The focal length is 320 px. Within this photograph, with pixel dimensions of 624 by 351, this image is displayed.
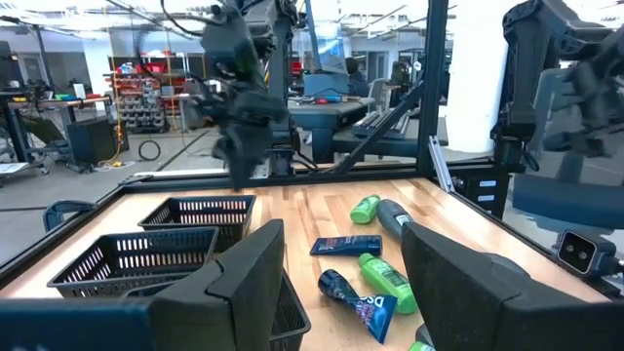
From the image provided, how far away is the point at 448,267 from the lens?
7.6 centimetres

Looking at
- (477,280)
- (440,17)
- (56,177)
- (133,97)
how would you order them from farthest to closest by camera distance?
1. (133,97)
2. (56,177)
3. (440,17)
4. (477,280)

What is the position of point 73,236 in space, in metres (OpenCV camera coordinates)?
(-0.416, 0.099, 0.538)

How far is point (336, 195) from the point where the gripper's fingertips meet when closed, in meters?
0.594

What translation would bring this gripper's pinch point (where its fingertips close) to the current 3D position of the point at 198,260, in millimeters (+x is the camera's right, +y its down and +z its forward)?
(-171, 94, 325)

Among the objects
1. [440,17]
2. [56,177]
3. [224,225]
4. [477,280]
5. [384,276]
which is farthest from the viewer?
[56,177]

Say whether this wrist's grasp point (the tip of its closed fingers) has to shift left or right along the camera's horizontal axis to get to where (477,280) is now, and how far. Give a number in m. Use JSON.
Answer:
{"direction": "right", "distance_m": 0.024}

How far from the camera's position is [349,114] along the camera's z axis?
1128mm

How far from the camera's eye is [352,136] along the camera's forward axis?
1.025 meters

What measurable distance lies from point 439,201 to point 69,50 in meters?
4.832

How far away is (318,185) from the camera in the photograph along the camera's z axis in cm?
75.5

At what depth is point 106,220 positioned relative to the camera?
59.1 cm

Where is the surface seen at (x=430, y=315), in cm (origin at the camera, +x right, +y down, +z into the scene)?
(3.2, 3.7, 8.6)

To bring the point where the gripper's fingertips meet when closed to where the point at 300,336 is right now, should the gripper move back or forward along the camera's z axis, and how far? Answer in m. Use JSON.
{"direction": "forward", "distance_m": 0.158}

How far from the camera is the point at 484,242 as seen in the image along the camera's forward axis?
50.2cm

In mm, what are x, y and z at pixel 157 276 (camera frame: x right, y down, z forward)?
(-171, 106, 340)

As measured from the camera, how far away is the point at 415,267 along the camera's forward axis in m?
0.094

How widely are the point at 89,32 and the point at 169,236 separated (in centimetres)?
456.6

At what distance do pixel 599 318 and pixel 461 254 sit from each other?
38mm

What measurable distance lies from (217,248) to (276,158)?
340mm

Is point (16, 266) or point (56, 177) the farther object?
point (56, 177)

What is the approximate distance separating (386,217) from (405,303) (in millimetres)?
214

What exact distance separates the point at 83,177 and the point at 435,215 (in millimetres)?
3445

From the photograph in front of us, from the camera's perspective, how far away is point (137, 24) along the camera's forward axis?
12.442ft

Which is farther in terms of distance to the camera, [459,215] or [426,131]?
[426,131]

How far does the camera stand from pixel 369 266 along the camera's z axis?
40.0 cm

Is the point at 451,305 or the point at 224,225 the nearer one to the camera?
the point at 451,305
